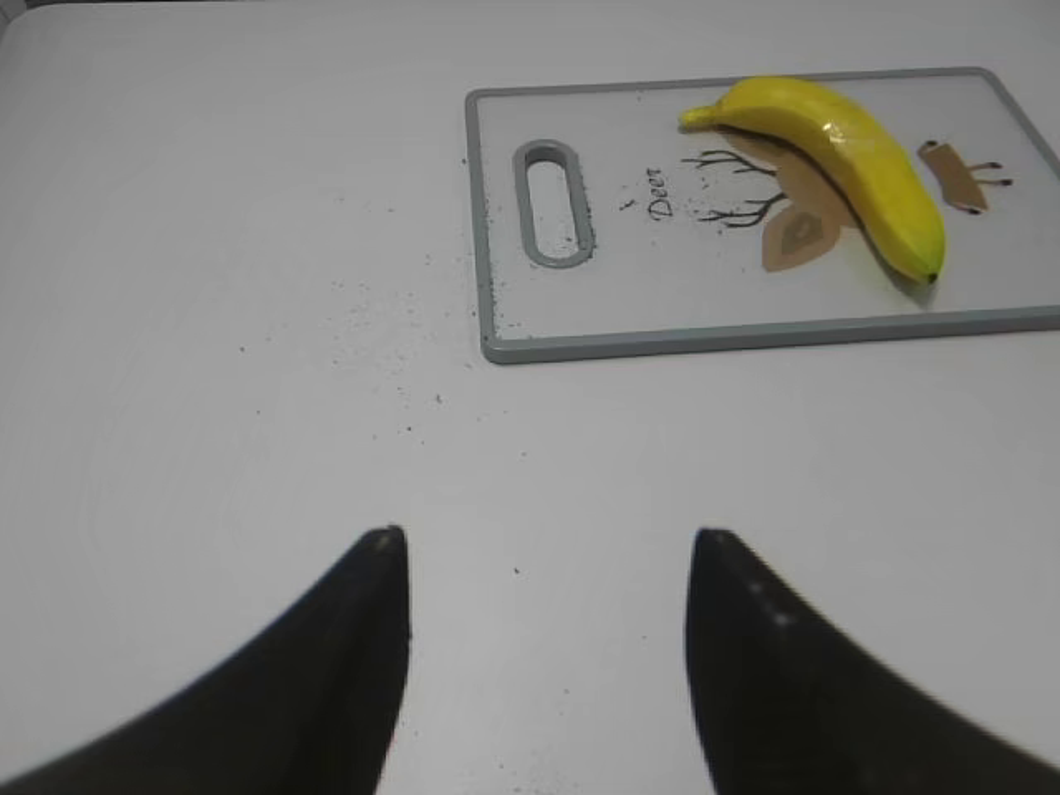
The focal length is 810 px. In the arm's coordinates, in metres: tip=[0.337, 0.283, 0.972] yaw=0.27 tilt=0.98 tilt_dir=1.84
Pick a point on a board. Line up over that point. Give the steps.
Board: pixel (638, 265)
Spot straight below the gripper: below the picture
Offset right in the picture ≈ 0.053 m
Offset up in the picture ≈ 0.269 m
Picture right, in the arm's axes = (cos(yaw), sin(yaw)) = (cos(0.27), sin(0.27)) = (0.964, 0.267)
Picture up, in the arm's axes = (-sin(yaw), cos(yaw)) = (-0.267, 0.964)
Move = offset right × picture right + offset up × picture up = 0.053 × (0.964, 0.267) + 0.269 × (-0.267, 0.964) = (-0.021, 0.273) m
Target = tip + move = (0.337, 0.283) + (-0.021, 0.273) = (0.316, 0.556) m
Length of the move = √((-0.021)² + 0.273²) = 0.274 m
Lined up to begin with (within 0.02 m)? 0.274 ≥ 0.02, so no
